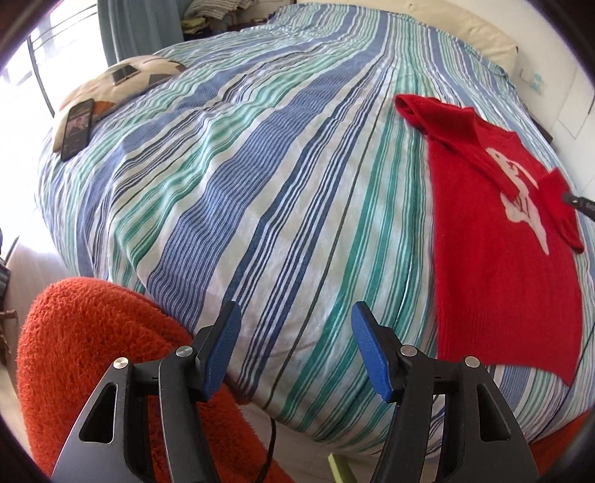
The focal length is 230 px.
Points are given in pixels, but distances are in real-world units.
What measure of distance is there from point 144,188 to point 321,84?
1.050 ft

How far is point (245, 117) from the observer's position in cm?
25.4

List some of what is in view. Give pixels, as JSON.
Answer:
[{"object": "sweater", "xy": [502, 266]}, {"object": "fuzzy orange rug", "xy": [92, 353]}, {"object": "cream pillow", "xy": [465, 29]}, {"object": "dark cable", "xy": [272, 441]}, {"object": "patterned cushion", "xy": [122, 80]}, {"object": "phone", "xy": [78, 127]}]

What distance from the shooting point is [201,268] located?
155mm

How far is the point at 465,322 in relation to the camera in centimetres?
13.7

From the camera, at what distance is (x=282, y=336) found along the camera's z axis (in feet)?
0.46

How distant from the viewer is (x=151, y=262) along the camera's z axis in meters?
0.15

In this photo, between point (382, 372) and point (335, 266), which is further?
point (335, 266)

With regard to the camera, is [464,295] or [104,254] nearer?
[464,295]

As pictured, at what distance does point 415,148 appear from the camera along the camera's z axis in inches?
9.30

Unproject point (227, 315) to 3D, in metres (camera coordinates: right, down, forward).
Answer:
(-0.031, 0.031, 0.099)

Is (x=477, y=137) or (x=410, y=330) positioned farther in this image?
(x=477, y=137)

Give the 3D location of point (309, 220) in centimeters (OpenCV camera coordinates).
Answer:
(1.1, -2.2, 17.7)

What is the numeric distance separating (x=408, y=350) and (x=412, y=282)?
0.10m

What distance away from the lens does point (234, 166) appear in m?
0.21

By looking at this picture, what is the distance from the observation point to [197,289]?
0.15 m

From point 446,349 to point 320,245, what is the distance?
12.6cm

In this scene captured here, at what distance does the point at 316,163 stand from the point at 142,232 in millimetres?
171
